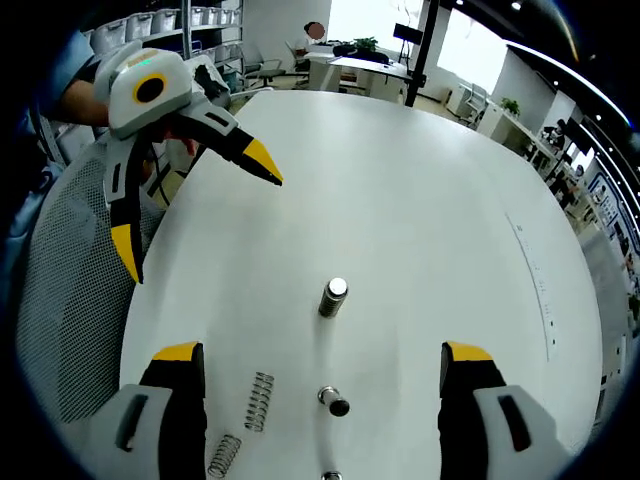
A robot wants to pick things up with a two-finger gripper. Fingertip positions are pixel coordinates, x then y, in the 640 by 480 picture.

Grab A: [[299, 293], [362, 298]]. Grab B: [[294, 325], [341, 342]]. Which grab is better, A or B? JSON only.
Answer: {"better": "A", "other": "misses"}

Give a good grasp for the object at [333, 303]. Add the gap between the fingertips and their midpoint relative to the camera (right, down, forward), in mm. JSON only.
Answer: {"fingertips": [[310, 292], [353, 309]], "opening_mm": 36, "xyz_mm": [6, 41, 159]}

